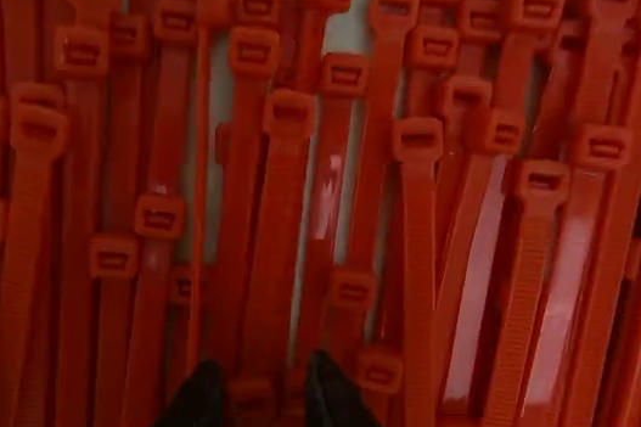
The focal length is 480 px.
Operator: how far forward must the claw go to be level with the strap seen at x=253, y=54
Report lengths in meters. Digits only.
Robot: 0.026
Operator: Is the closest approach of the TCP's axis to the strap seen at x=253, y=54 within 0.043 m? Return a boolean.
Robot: false
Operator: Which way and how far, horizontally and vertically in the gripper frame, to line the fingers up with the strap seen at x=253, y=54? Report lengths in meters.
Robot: 0.002 left, then 0.059 up
